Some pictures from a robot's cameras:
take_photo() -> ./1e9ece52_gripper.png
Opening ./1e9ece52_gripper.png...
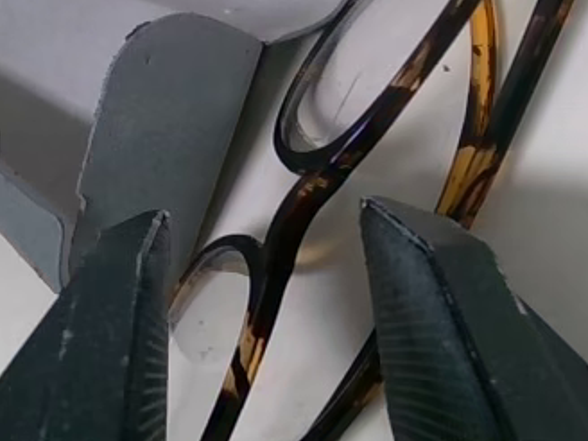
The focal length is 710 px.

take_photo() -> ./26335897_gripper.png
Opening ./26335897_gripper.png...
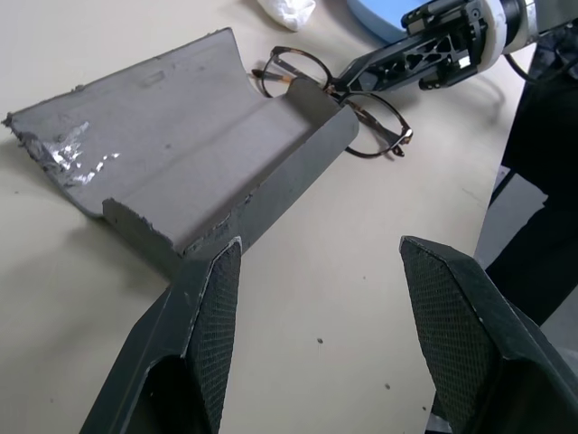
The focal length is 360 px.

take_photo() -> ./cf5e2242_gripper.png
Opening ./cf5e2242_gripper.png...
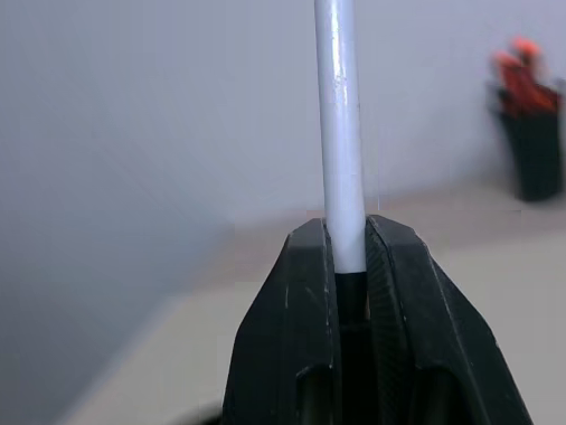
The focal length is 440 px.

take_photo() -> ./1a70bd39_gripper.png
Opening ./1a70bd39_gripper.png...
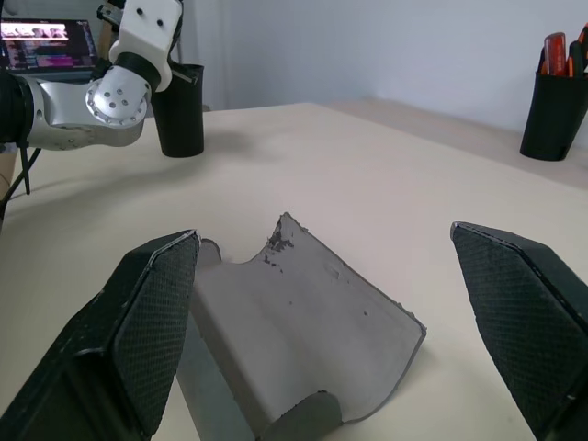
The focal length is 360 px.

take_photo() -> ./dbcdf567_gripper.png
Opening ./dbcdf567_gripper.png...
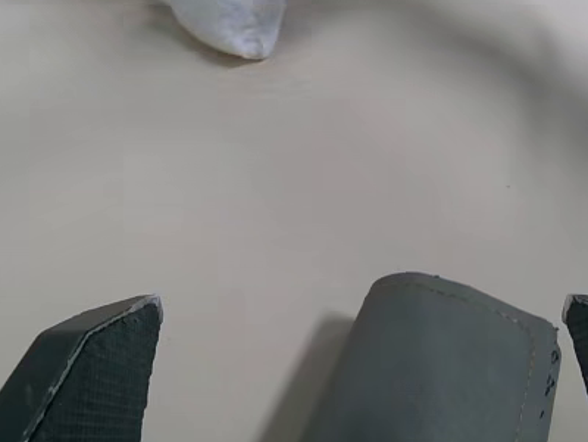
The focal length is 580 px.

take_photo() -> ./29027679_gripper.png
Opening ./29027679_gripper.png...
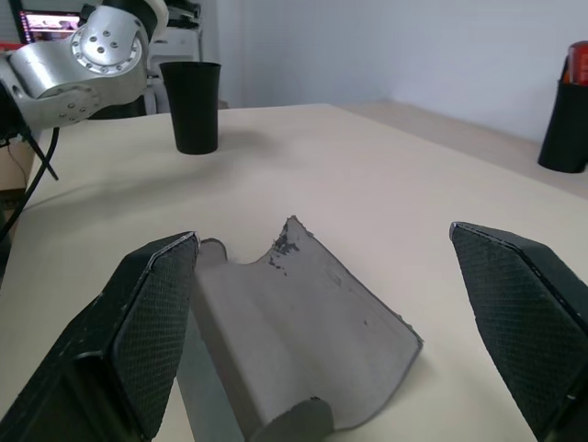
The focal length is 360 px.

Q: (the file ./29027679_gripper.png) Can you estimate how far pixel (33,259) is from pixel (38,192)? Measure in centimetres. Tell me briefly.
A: Somewhere around 14.1 centimetres.
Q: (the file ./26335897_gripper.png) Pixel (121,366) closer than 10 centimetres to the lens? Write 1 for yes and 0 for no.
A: 1
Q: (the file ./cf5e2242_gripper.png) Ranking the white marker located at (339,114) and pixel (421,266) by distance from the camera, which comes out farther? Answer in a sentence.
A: That's the white marker located at (339,114).
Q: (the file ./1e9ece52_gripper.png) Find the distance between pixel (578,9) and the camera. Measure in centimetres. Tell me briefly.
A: 11.2 centimetres.
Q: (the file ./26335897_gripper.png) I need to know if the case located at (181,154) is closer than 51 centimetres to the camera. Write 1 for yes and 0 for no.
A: 1
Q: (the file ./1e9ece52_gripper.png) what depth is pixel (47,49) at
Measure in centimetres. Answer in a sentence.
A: Its depth is about 19.7 centimetres.
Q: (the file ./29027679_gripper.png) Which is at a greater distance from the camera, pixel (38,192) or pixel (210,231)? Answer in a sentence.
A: That would be pixel (38,192).
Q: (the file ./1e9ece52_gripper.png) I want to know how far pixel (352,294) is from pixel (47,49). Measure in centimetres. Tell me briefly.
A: 12.9 centimetres
